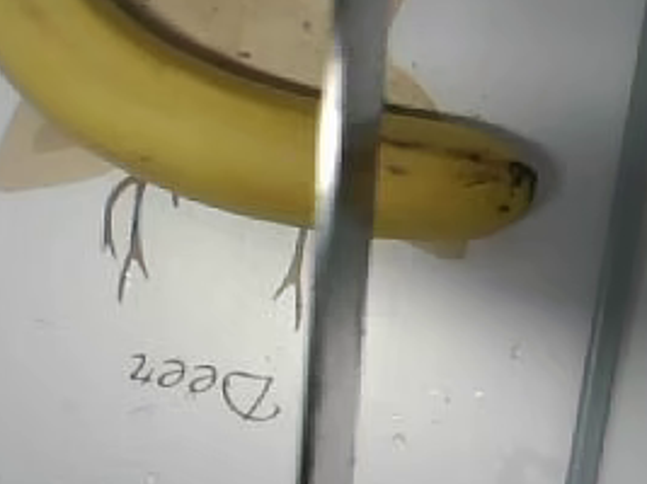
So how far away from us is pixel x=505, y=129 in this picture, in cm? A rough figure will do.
about 33 centimetres
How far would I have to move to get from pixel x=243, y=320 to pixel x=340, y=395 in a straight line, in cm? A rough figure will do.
about 4 centimetres
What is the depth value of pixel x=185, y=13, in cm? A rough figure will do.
about 33 centimetres
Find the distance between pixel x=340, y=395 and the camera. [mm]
about 338 millimetres
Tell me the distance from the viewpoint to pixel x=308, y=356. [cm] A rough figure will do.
about 34 centimetres
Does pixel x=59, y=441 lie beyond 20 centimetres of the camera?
yes
